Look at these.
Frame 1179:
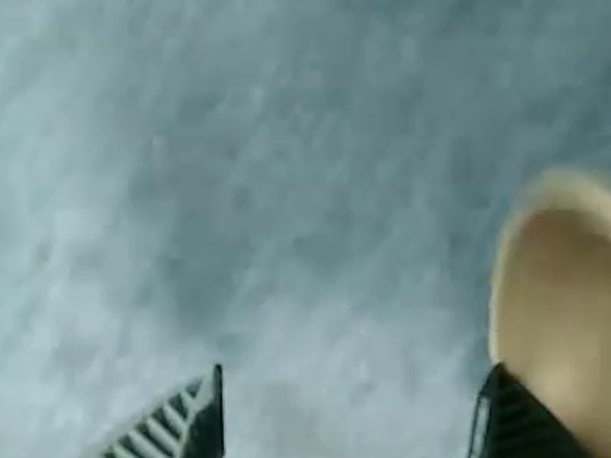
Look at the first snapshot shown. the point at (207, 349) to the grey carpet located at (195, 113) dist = 50 mm
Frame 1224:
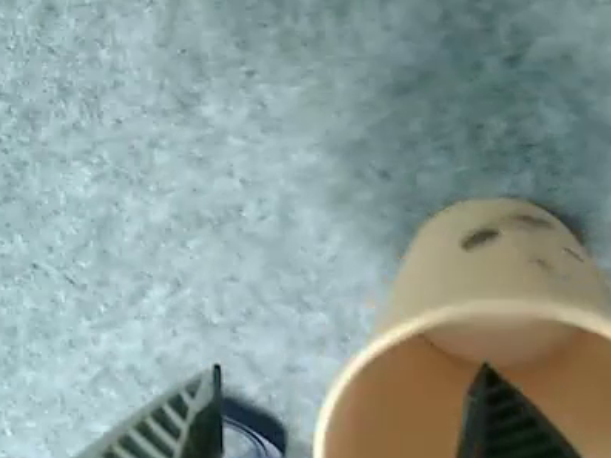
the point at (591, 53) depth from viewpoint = 182 mm
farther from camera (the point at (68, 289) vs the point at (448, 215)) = The point at (68, 289)
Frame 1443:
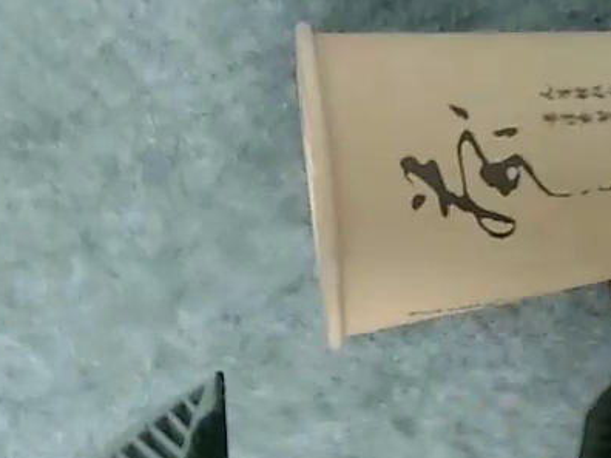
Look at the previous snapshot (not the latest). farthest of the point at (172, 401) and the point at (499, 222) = The point at (499, 222)
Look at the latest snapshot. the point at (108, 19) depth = 203 mm
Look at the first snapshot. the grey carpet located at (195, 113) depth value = 135 mm
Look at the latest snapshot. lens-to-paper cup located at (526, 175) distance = 127 mm
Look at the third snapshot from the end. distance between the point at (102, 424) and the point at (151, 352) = 22 mm
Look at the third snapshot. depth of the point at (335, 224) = 121 mm
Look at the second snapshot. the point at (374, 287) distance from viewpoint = 214 mm
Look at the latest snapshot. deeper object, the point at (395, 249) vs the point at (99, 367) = The point at (99, 367)
